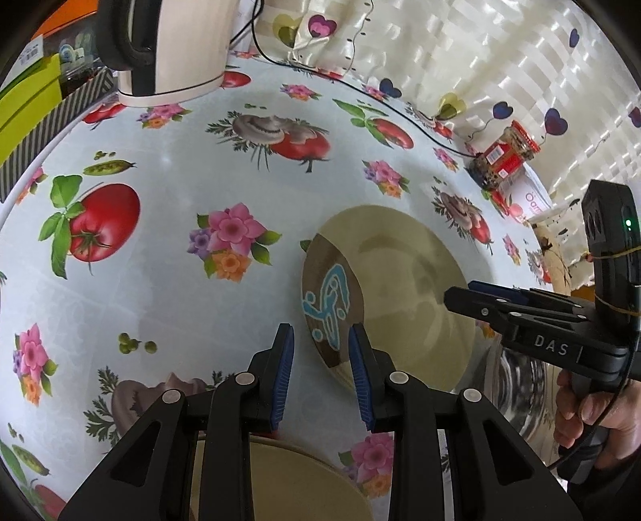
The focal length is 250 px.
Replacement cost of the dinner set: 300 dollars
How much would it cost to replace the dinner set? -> Replacing the dinner set would cost 300 dollars.
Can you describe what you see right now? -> I see a table with a flower-and-vegetable patterned cloth, round beige plates, a small red-lidded jar and a kettle, with black gripper jaws in front and a hand holding another black gripper on the right.
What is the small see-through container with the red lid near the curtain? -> A small jar
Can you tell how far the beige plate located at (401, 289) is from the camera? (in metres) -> 0.172
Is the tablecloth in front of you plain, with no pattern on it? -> No, it is printed with flowers and vegetables.
